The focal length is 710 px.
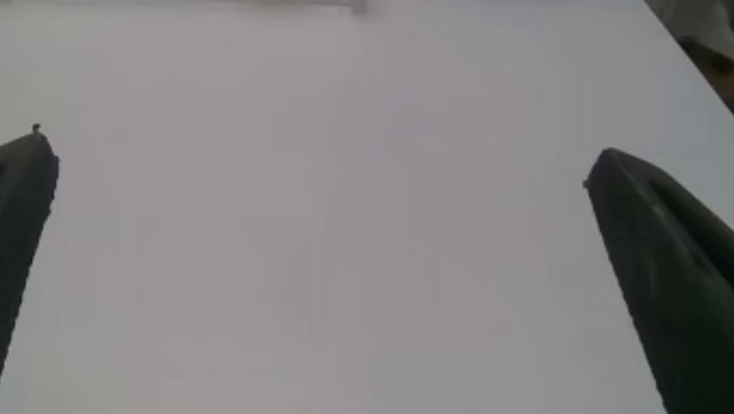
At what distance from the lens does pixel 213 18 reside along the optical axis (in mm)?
433

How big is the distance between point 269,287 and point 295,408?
5.6 cm

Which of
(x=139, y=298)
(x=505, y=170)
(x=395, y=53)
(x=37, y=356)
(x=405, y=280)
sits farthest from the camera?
(x=395, y=53)

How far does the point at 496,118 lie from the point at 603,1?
0.17m

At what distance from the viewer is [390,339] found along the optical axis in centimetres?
27.5

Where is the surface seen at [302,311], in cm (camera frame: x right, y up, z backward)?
(-2.6, -4.1, -27.9)

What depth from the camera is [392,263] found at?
30.4cm

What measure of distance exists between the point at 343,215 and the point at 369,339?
6.8 cm

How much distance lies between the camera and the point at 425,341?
0.908 ft

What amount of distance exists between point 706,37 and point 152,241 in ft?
5.82

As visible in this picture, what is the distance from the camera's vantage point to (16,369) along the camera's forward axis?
241 millimetres

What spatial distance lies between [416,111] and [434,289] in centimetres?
12.3

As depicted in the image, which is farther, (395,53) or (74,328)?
(395,53)

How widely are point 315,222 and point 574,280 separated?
11.2 centimetres

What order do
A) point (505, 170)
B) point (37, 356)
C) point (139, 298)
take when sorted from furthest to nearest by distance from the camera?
point (505, 170), point (139, 298), point (37, 356)

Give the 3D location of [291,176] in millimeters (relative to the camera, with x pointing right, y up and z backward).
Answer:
(-37, 14, -335)

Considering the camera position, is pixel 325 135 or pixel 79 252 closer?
pixel 79 252

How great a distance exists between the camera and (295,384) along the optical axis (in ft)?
0.83

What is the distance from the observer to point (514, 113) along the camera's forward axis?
1.295 ft

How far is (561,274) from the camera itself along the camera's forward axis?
1.027ft

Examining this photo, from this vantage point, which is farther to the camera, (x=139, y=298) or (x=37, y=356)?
(x=139, y=298)

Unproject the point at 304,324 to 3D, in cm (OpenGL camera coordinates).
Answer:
(-2.5, -4.6, -27.4)

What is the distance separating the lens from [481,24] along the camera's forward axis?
18.26 inches
